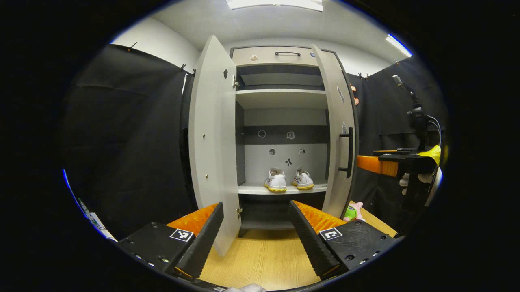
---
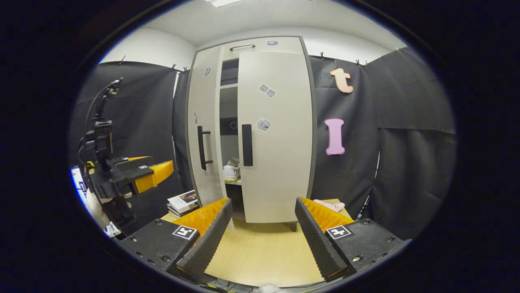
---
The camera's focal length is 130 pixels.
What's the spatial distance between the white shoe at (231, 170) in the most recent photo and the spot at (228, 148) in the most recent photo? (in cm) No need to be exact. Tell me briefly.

My estimate is 30 cm.

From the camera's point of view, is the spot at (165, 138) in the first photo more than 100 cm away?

No

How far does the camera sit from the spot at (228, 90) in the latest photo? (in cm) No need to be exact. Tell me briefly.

That's 51 cm.

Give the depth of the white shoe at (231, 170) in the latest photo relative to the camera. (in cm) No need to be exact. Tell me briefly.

Its depth is about 52 cm.

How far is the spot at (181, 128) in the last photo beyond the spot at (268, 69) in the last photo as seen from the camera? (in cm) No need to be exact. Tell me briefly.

68 cm more distance.

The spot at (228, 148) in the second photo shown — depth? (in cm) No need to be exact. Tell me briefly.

Roughly 79 cm from the viewpoint.

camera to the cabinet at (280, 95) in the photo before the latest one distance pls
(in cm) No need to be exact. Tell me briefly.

Maybe 49 cm.

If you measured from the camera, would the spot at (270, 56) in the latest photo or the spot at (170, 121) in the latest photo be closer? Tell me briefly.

The spot at (270, 56) in the latest photo is nearer the lens.

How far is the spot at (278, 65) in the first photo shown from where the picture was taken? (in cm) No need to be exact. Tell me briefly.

Around 44 cm.

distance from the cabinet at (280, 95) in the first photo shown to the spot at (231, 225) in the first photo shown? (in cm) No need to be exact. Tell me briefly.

They're about 60 cm apart.

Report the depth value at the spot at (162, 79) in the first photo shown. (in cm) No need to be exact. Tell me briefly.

Around 61 cm.

